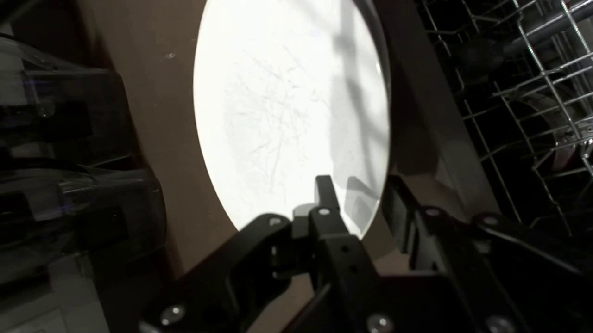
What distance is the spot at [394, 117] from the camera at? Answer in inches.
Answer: 7.6 inches
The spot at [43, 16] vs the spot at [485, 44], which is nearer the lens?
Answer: the spot at [485, 44]
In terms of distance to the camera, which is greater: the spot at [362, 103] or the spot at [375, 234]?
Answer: the spot at [375, 234]
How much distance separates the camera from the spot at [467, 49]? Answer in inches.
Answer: 15.1 inches
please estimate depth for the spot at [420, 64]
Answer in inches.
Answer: 7.7 inches
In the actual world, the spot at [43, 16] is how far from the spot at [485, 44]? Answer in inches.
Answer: 30.1 inches
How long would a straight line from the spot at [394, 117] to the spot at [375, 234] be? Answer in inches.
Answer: 3.0 inches
